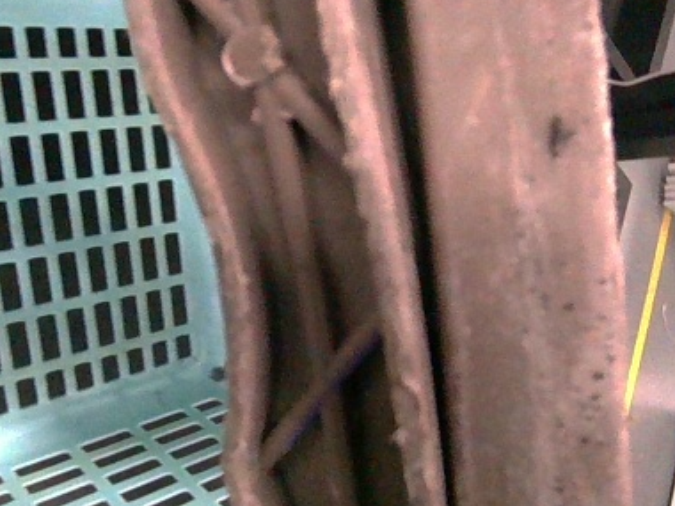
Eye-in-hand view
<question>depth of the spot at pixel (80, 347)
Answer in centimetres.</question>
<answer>32.7 cm.</answer>
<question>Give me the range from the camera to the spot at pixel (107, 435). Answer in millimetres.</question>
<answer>334 mm.</answer>
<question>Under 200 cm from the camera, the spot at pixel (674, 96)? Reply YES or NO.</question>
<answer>YES.</answer>
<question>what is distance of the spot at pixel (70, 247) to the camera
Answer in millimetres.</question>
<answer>319 mm.</answer>
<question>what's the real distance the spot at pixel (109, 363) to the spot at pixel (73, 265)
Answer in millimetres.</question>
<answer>51 mm.</answer>
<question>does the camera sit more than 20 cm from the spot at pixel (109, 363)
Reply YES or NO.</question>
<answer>YES.</answer>
